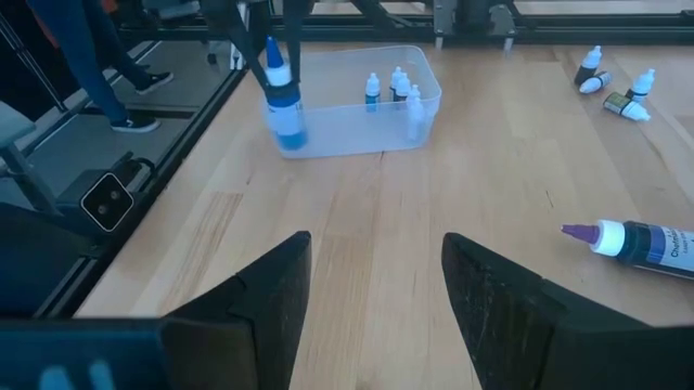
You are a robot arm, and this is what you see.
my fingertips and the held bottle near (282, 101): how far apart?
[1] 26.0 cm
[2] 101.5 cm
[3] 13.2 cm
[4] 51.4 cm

1

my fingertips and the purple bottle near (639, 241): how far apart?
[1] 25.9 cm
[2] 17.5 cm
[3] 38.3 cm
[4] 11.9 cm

1

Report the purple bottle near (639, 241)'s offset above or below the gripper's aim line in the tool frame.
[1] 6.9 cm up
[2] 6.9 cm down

2

